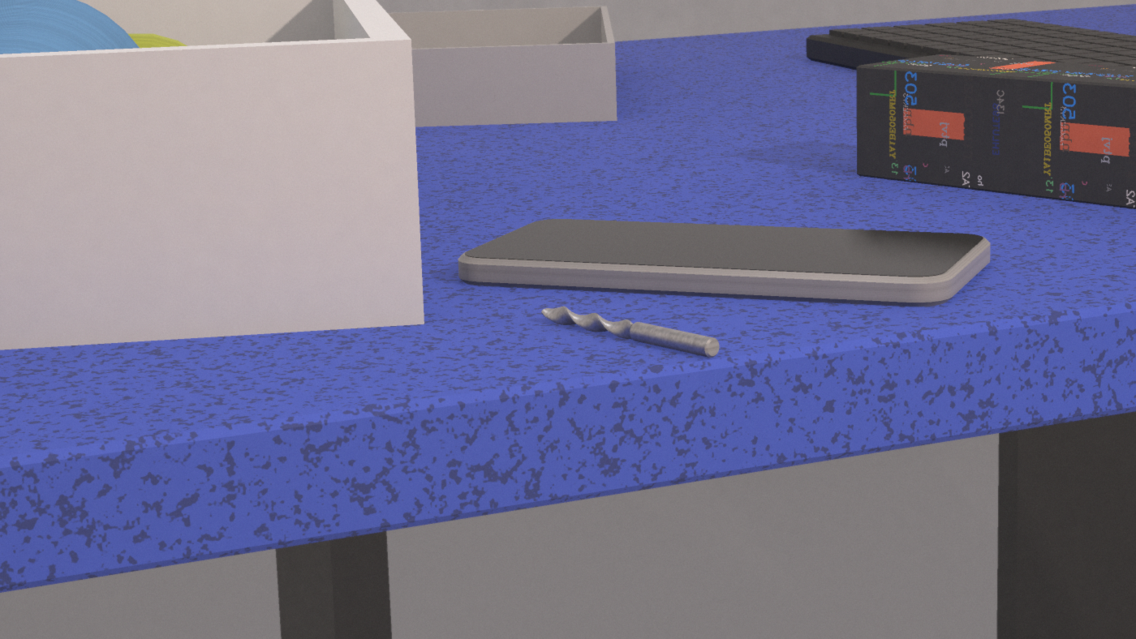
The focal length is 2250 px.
estimated depth of the spot at pixel (83, 289) (centimeters): 57.9
viewer distance to the phone @ (731, 261) (centimeters): 62.2
distance from camera to the spot at pixel (141, 235) (centimeters): 57.8
camera range to the spot at pixel (138, 64) (centimeters): 56.9
depth reading for the spot at pixel (649, 105) (centimeters): 105.1
